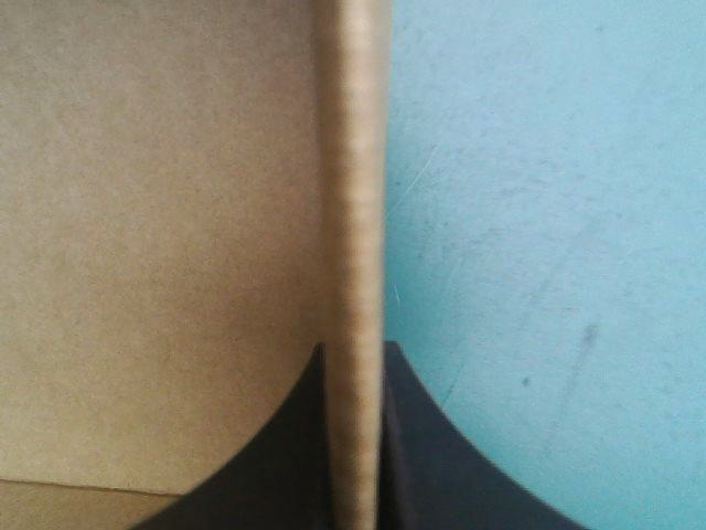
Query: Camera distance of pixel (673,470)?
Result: I'd estimate 26.4 cm.
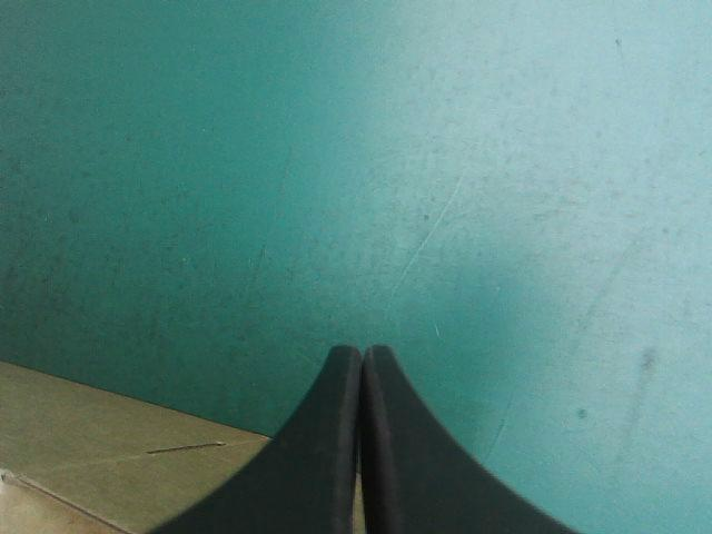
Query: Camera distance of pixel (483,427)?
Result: I'd estimate 26.6 cm.
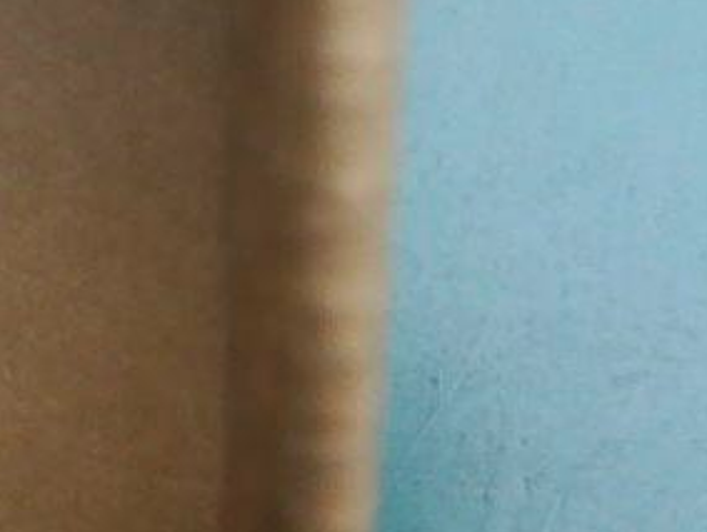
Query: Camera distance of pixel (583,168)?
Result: I'd estimate 38.4 cm.
